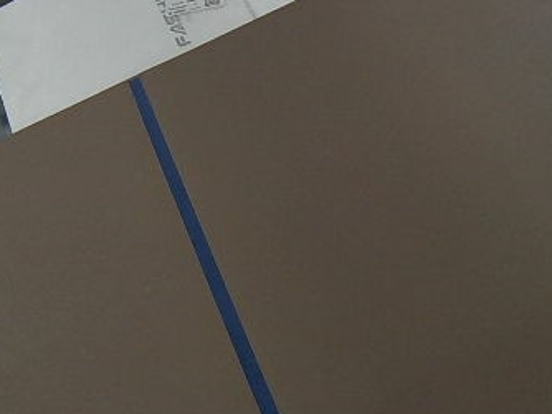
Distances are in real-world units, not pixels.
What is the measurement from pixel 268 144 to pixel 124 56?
27.9cm

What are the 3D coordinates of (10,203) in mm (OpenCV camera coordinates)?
(-195, -3, 584)

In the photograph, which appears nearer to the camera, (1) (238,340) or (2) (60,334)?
(1) (238,340)

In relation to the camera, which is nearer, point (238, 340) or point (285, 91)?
point (238, 340)

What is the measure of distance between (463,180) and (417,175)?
3.1 cm

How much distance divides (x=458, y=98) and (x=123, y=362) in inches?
11.40

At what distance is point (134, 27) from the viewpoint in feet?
2.586

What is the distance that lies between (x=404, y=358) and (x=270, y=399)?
0.084m

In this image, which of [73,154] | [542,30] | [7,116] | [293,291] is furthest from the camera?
[7,116]

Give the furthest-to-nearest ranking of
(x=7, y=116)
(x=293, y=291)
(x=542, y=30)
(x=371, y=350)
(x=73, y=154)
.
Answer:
(x=7, y=116) → (x=73, y=154) → (x=542, y=30) → (x=293, y=291) → (x=371, y=350)

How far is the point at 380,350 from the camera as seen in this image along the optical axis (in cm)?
46.5

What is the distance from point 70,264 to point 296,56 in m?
0.225

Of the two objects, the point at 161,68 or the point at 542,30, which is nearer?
the point at 542,30

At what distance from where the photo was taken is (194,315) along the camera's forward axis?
506mm

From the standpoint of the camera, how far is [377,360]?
1.520ft

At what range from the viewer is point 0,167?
1.979 ft

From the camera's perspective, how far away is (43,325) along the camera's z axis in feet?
1.733

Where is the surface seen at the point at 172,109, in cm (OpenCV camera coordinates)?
(-7.8, -7.4, 59.2)

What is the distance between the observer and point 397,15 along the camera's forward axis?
23.01 inches

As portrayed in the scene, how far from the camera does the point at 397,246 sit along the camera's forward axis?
1.623 feet

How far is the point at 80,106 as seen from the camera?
0.614 metres

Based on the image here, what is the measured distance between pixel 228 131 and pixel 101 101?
0.371 feet

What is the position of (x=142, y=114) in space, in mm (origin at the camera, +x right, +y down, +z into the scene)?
(-101, -71, 596)
